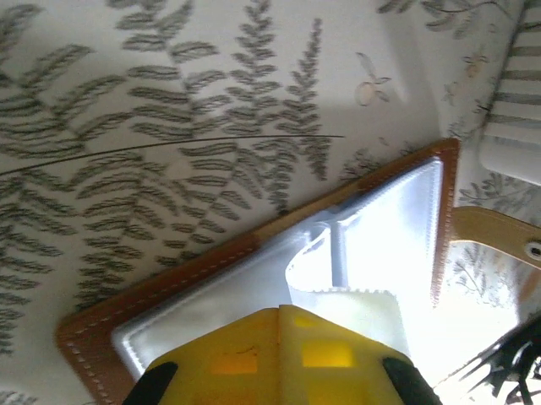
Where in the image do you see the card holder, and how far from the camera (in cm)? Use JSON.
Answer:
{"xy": [211, 283], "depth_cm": 10.0}

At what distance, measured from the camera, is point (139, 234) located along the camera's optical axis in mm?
86

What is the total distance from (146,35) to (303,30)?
0.140 ft

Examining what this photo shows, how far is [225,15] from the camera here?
0.079 m

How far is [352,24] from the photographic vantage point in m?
0.100

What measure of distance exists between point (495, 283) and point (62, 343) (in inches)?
10.84

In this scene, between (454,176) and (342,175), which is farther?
(454,176)

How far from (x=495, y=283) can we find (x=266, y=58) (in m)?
0.250

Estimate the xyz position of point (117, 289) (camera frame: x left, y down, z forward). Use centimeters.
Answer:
(4.2, 2.3, 8.8)

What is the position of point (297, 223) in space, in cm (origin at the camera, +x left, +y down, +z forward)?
(-0.8, 0.7, 11.1)

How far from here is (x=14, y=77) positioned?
0.063 metres

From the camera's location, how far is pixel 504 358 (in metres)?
0.330

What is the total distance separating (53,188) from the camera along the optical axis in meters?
0.072

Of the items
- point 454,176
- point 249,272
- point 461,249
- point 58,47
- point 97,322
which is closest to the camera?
point 58,47

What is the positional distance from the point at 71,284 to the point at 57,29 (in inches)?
2.27

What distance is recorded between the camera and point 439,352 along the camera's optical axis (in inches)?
9.07

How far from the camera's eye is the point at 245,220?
103mm
